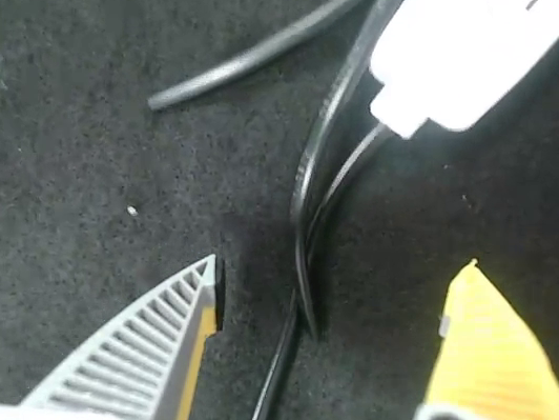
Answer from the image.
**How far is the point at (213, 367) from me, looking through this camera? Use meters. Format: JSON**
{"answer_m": 0.140}

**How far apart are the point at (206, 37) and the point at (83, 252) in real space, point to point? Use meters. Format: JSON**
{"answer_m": 0.071}

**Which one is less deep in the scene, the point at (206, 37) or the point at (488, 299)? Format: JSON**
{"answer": "point at (488, 299)"}

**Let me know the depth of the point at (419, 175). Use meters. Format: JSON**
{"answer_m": 0.129}

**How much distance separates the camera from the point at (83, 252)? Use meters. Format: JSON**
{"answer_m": 0.139}

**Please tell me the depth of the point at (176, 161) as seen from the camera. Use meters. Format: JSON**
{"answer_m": 0.133}

